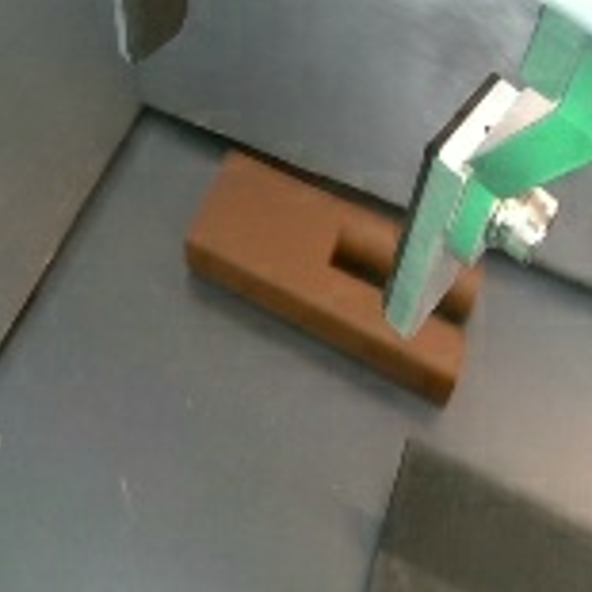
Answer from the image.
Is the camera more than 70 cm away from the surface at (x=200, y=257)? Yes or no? no
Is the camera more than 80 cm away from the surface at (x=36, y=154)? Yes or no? no
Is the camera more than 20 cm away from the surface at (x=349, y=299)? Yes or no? yes
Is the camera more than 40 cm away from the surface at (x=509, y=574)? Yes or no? no
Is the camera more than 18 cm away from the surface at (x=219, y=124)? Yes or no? yes
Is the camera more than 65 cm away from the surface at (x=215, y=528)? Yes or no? no
